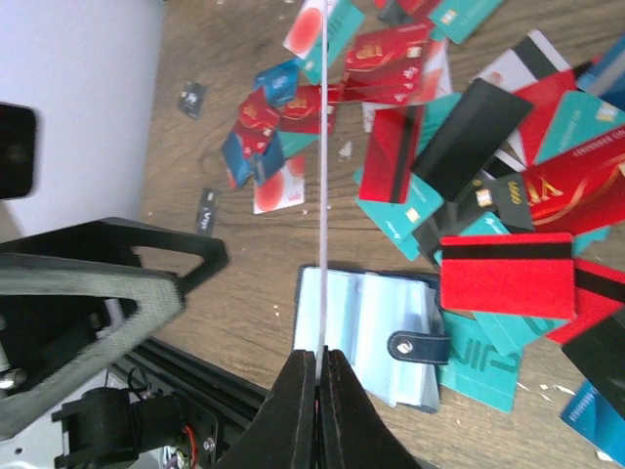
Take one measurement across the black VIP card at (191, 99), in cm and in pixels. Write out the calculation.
Real span ~ 5.3 cm
Endpoints: (187, 114), (196, 82)
Apparent span = sqrt((196 - 187)**2 + (114 - 82)**2) = 33 px
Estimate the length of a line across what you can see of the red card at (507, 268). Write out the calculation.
Real span ~ 5.2 cm
Endpoints: (507, 235), (507, 313)
Apparent span = 313 - 235 = 78 px
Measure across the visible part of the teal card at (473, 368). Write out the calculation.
Real span ~ 4.5 cm
Endpoints: (463, 394), (487, 337)
Apparent span = sqrt((487 - 463)**2 + (394 - 337)**2) = 62 px
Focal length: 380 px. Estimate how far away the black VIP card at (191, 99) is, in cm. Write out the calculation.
Depth = focal length * real span / apparent span = 380 * 5.3 / 33 = 61.0 cm
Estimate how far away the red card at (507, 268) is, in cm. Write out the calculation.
Depth = focal length * real span / apparent span = 380 * 5.2 / 78 = 25.3 cm
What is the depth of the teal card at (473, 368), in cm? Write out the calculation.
Depth = focal length * real span / apparent span = 380 * 4.5 / 62 = 27.6 cm
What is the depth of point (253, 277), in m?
0.457
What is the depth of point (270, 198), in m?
0.451
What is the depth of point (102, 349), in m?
0.140
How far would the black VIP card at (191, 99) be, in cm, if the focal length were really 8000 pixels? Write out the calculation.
Depth = focal length * real span / apparent span = 8000 * 5.3 / 33 = 1284.8 cm
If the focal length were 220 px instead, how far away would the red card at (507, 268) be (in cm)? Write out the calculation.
Depth = focal length * real span / apparent span = 220 * 5.2 / 78 = 14.7 cm
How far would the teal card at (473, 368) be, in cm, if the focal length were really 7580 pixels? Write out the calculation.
Depth = focal length * real span / apparent span = 7580 * 4.5 / 62 = 550.2 cm
